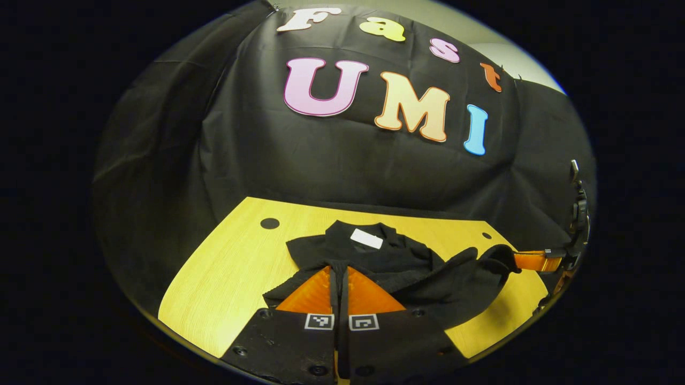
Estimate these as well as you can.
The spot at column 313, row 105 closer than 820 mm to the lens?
yes
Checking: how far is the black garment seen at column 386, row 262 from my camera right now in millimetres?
325 mm
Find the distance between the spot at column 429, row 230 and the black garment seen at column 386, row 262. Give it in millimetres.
276 mm
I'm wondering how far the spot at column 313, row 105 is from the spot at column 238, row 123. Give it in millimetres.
318 mm
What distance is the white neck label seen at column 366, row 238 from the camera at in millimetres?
410 mm
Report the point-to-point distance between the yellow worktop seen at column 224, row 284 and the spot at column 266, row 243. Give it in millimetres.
143 mm
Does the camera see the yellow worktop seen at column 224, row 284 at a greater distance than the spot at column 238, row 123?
no
